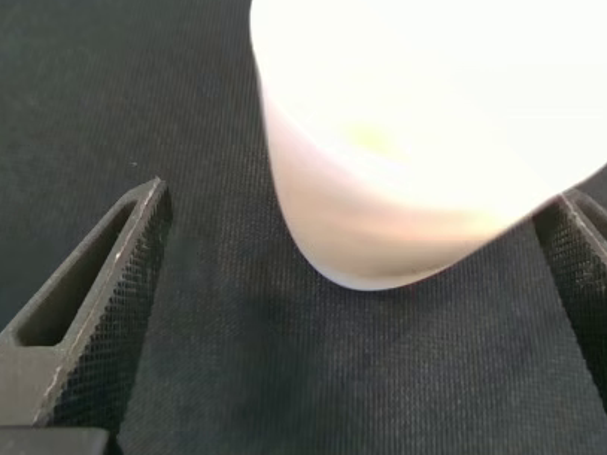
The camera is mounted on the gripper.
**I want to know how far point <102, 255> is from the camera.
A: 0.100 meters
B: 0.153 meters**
A

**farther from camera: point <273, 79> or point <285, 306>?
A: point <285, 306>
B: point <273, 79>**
A

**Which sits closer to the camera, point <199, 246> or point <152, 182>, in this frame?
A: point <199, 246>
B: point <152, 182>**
B

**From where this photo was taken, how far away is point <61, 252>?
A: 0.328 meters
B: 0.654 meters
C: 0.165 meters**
C

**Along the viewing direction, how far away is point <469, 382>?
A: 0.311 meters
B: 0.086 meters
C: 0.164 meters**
C

